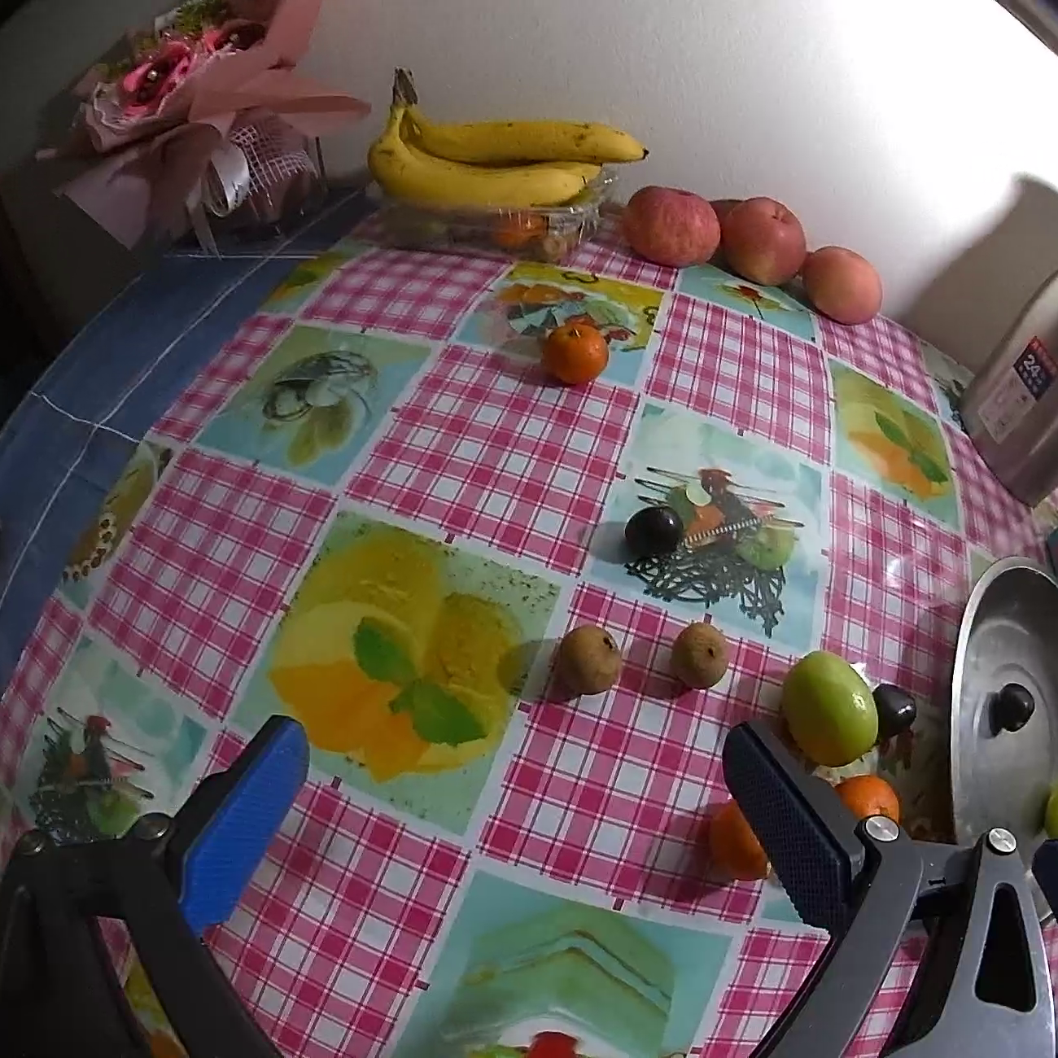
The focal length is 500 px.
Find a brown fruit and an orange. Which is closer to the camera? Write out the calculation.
Brown fruit: at (699, 655), depth ≈ 18.5 cm
Orange: at (577, 354), depth ≈ 25.0 cm
Comparison: 18.5 < 25.0
Closer to the camera: brown fruit
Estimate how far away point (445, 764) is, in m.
0.19
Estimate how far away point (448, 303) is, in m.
0.30
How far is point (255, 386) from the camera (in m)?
0.28
